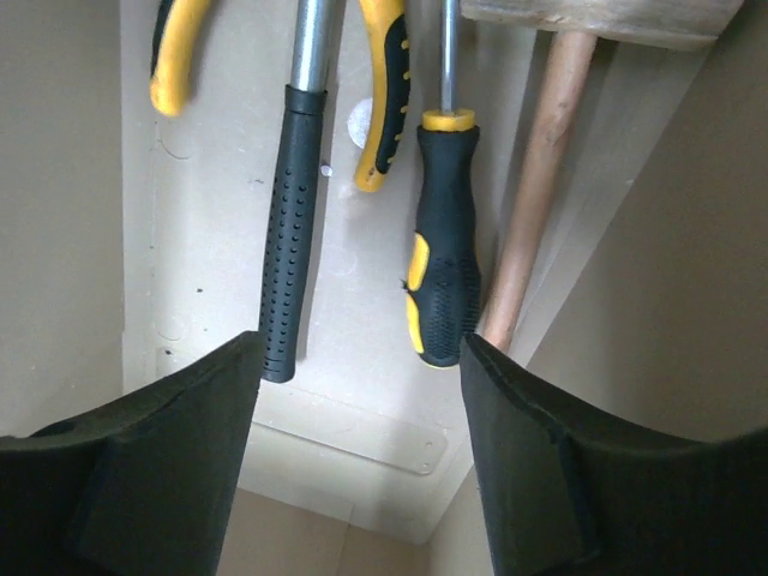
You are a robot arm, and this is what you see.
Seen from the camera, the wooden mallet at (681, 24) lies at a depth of 12.6 cm.
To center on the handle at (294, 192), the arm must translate left.
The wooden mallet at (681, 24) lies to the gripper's right.
